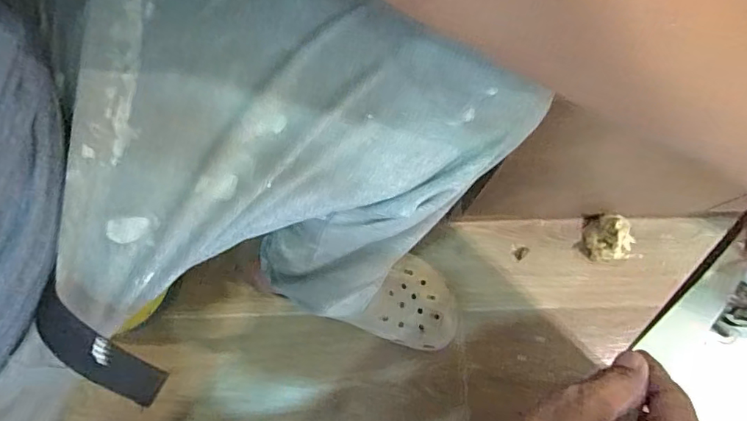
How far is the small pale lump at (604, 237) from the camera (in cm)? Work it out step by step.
Edges: (580, 240), (635, 240)
Real size ≈ 7.5 cm
Apparent size = 635 - 580 = 55 px
Focal length ≈ 510 px
Distance from the camera = focal length × real size / apparent size = 510 × 7.5 / 55 = 69.5 cm
